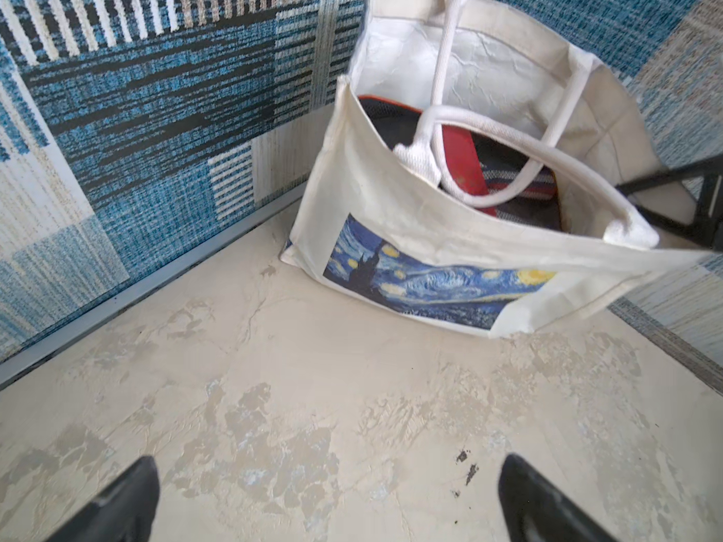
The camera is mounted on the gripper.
The spot at pixel (642, 193) is at a depth of 322 millimeters.
Looking through the camera, the spot at pixel (43, 138) is about 272 millimeters away.
The spot at pixel (592, 129) appears at a camera distance of 367 millimeters.
Relative to the camera, the spot at pixel (579, 438) sits at a depth of 460 millimeters.
The estimated distance from the spot at pixel (399, 506) to the spot at pixel (701, 302) is 551 millimeters.
Measured from the camera, the spot at pixel (641, 380) is 533 millimeters away.
The actual distance between the spot at pixel (642, 193) and the spot at pixel (592, 129) is close to 84 millimeters.
Looking through the camera, the spot at pixel (399, 506) is about 366 millimeters away.
